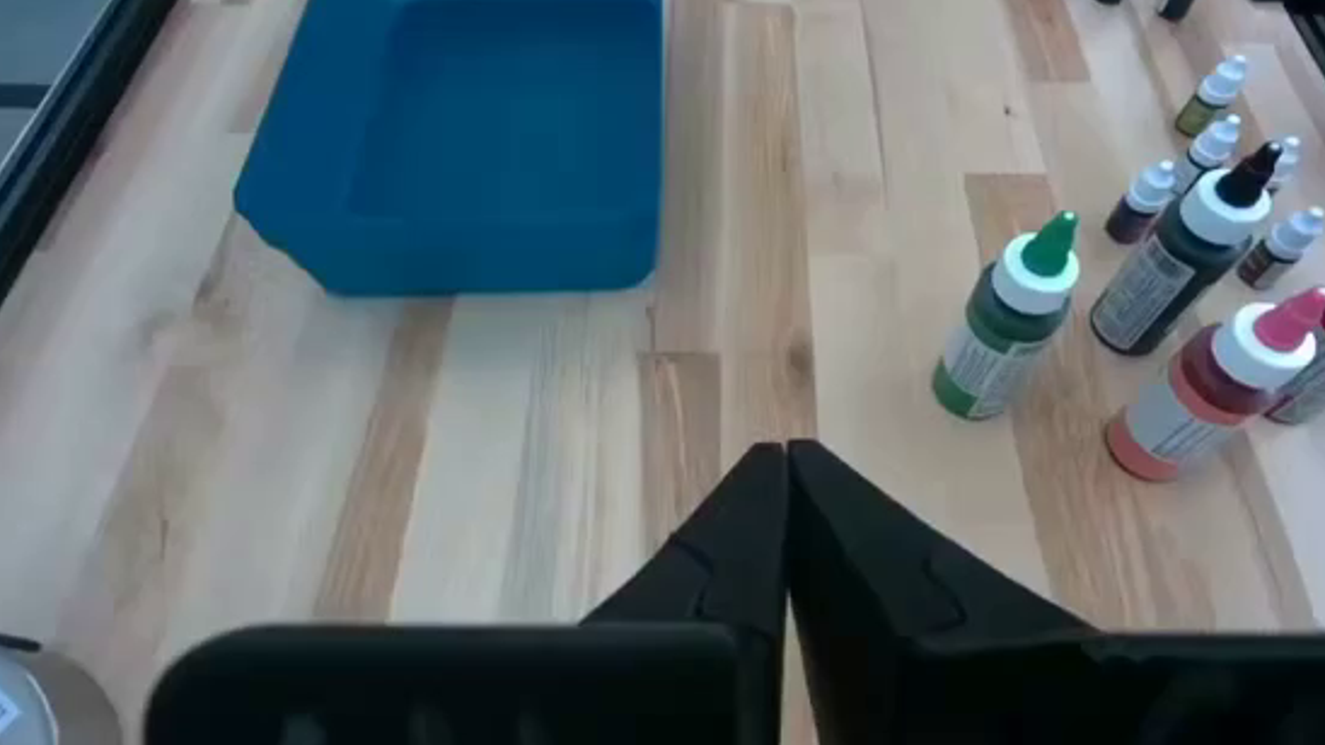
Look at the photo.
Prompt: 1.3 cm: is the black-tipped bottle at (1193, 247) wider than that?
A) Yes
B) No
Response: A

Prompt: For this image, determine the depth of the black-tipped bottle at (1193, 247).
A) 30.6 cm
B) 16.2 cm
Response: A

